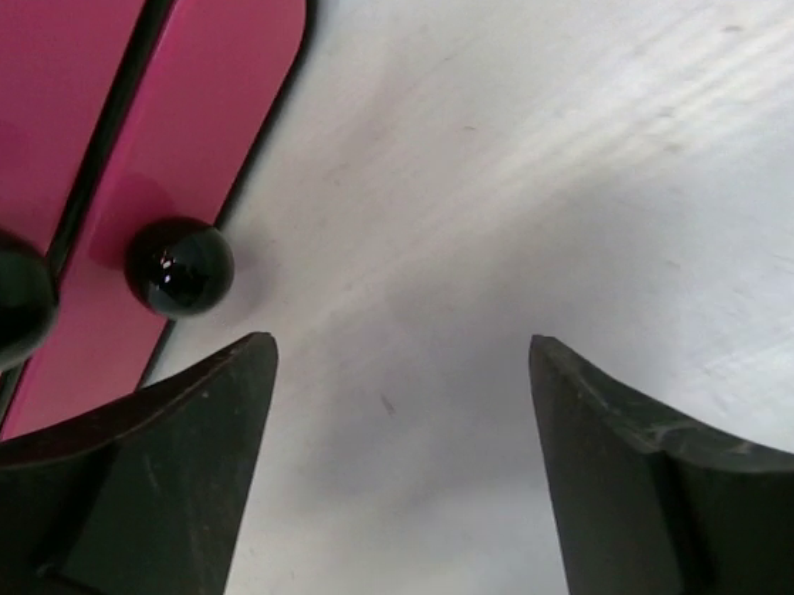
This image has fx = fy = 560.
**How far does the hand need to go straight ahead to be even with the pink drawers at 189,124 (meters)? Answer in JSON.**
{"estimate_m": 0.049}

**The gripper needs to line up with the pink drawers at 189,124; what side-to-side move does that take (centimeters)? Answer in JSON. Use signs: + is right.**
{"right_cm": -5.8}

